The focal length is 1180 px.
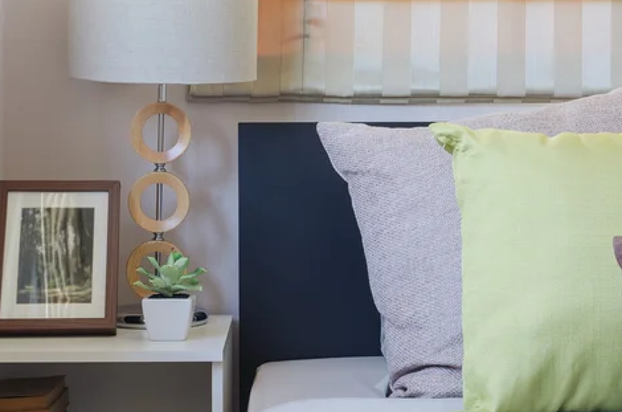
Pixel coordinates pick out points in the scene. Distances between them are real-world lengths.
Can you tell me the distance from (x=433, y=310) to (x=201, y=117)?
0.80 meters

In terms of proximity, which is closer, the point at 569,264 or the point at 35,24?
the point at 569,264

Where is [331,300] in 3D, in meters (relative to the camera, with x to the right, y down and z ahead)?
(0.04, 0.19, 2.43)

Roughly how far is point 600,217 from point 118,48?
0.94 meters

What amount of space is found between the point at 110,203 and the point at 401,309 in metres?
0.66

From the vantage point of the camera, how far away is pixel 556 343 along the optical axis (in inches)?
67.0

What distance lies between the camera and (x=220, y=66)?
220 centimetres

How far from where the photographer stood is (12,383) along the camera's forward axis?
93.0 inches

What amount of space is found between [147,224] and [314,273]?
36cm

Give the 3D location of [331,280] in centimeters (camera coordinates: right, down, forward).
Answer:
(4, 15, 243)

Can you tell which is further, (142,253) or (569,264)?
(142,253)

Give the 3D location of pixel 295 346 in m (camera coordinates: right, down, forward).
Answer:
(-0.03, 0.29, 2.43)

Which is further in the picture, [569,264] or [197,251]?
[197,251]

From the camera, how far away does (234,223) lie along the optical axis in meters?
2.56

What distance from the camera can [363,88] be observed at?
2.49 m

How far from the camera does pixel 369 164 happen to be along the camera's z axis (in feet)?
6.82

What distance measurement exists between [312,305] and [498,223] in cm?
72

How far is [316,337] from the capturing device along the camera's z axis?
2432mm

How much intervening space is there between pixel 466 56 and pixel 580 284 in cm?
89

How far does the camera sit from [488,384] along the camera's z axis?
173cm

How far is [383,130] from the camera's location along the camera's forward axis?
2131 mm
